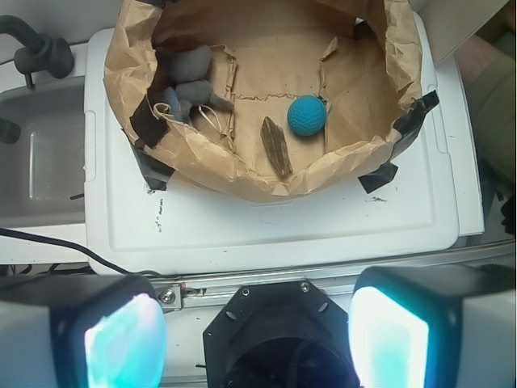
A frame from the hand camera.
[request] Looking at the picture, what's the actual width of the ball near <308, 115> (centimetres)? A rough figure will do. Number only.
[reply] 4
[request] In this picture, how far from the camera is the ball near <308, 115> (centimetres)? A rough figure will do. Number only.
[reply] 26
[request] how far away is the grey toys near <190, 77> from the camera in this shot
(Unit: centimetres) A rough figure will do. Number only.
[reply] 27
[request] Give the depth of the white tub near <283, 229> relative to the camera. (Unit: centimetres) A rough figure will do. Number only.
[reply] 29
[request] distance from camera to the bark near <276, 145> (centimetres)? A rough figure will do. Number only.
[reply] 28
